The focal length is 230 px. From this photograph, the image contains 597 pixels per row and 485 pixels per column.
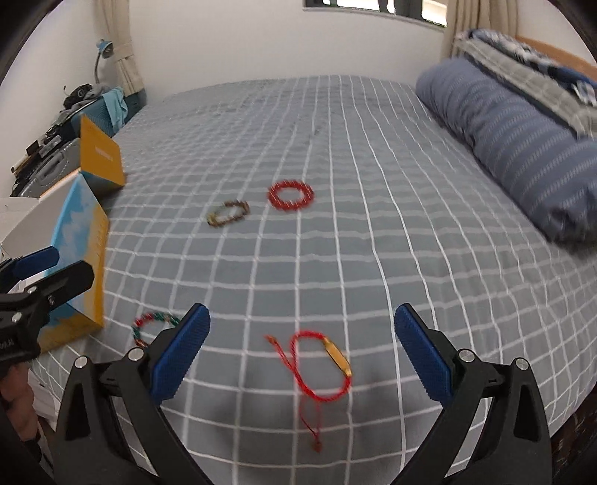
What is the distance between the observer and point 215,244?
283 mm

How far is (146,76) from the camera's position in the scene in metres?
0.828

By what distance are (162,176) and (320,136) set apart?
0.395 meters

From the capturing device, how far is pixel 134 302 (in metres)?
0.227

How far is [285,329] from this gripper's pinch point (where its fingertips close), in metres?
0.098

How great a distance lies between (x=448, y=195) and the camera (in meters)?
0.352

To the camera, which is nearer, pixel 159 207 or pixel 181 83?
pixel 159 207

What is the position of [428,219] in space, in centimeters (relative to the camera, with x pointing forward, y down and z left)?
(31.0, -3.5, -18.7)

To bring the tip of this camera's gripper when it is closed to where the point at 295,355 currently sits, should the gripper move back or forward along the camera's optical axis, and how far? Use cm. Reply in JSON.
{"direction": "forward", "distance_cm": 6.5}

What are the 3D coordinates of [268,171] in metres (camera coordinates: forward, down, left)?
(0.416, -0.136, 0.068)

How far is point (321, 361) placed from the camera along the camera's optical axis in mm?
191

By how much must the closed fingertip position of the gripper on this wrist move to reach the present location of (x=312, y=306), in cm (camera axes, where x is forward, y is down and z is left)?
(9.9, 2.8, -0.7)

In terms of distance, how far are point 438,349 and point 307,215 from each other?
0.268 m

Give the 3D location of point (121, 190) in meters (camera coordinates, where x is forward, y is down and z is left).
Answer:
(0.413, -0.126, 0.443)

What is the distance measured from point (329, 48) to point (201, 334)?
47.07 inches

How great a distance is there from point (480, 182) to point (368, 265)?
0.380m

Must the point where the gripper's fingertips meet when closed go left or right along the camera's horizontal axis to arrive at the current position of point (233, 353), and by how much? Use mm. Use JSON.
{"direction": "left", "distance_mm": 69}

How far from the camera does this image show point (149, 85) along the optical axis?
88.0 cm

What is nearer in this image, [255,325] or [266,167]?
[255,325]

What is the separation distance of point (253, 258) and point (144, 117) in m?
1.146

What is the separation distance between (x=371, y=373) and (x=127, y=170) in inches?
28.88

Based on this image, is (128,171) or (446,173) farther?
(128,171)

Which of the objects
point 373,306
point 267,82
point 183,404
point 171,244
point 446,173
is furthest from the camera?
point 267,82

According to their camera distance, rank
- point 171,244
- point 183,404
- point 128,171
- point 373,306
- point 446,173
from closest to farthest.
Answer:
point 183,404 → point 373,306 → point 171,244 → point 446,173 → point 128,171

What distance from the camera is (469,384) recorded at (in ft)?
0.154

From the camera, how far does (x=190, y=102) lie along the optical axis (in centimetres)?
83.4

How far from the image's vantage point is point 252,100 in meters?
0.780
